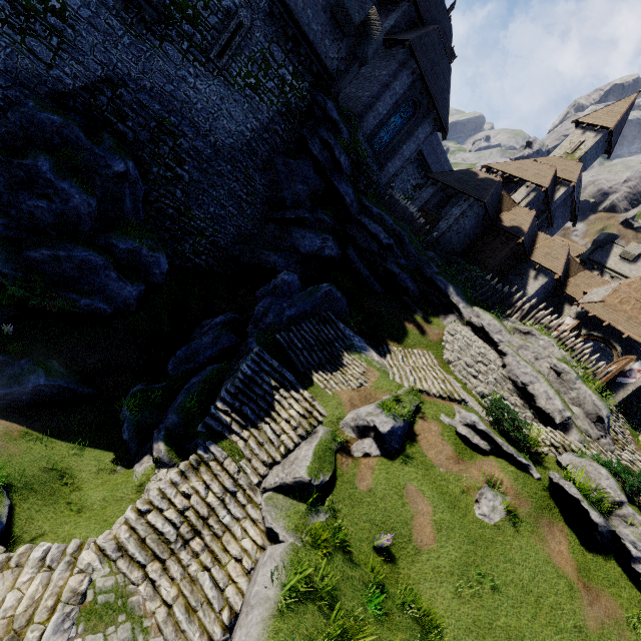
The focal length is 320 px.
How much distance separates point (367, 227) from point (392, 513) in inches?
635

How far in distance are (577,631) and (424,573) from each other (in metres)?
4.23

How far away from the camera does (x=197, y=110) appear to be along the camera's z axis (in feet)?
53.7

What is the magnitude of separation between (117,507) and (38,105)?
1485cm

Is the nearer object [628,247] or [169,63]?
[169,63]

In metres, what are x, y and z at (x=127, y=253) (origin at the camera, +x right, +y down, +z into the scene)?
(-9.01, -3.11, 14.98)

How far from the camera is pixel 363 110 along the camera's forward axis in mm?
20078

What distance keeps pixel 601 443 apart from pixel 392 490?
13098 millimetres

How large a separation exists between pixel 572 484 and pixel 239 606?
35.8ft

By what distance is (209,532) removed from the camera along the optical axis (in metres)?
8.98

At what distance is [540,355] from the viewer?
18.4 meters

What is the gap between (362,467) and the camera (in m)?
11.7

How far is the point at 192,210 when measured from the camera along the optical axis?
730 inches

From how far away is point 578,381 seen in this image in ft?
56.2

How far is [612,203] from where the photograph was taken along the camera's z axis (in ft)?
253

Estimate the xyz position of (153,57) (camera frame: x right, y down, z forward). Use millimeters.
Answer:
(-7516, -11850, 14445)

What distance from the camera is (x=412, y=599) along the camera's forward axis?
8.78 m

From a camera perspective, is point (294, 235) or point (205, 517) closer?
point (205, 517)

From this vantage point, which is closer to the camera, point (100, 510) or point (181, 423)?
point (100, 510)

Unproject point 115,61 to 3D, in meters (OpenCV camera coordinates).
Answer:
(-8.94, -11.30, 13.98)

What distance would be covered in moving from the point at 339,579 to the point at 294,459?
350cm

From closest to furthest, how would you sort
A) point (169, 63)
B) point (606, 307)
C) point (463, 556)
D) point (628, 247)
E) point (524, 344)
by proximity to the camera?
point (463, 556)
point (169, 63)
point (524, 344)
point (606, 307)
point (628, 247)

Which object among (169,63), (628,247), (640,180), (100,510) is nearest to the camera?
(100,510)
